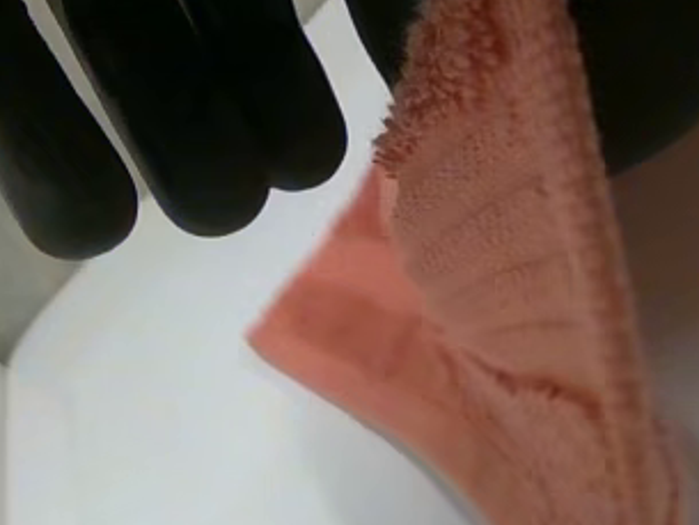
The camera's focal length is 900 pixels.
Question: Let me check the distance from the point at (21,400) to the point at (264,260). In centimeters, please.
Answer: about 25.6 cm

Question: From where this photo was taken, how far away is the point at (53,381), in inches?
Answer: about 24.6 in

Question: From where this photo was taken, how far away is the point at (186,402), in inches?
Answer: about 18.5 in

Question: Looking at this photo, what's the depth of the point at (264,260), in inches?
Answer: about 20.2 in

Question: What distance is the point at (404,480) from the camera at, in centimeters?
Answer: about 32.2 cm

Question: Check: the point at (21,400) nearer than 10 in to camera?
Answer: no

